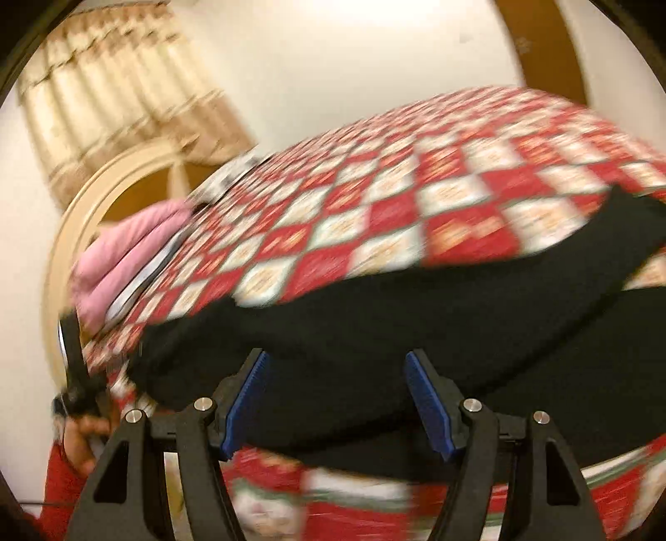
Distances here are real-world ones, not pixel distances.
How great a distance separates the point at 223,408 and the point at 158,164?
1500 millimetres

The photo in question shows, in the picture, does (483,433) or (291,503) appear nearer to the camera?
(483,433)

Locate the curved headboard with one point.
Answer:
[83,216]

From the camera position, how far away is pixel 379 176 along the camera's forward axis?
0.452m

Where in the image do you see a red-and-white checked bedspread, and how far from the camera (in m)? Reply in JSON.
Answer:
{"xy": [374, 216], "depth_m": 0.345}

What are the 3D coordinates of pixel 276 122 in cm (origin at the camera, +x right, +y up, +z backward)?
(-54.7, 151.2, -196.9)

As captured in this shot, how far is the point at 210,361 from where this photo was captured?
254 mm

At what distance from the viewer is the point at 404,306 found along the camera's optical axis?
19.7 centimetres

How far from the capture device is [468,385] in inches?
5.42

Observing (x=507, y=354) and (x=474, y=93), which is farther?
(x=474, y=93)

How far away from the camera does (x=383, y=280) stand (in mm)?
224

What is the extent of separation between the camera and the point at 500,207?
9.02 inches

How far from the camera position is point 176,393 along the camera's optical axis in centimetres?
24.8

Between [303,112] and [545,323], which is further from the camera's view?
[303,112]

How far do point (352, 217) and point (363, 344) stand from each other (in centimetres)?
22.9

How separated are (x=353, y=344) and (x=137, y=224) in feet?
2.783

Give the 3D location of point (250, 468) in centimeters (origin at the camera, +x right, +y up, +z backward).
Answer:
(-7.3, -15.4, -16.9)

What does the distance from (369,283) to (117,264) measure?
2.584ft

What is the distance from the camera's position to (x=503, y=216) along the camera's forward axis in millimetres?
219
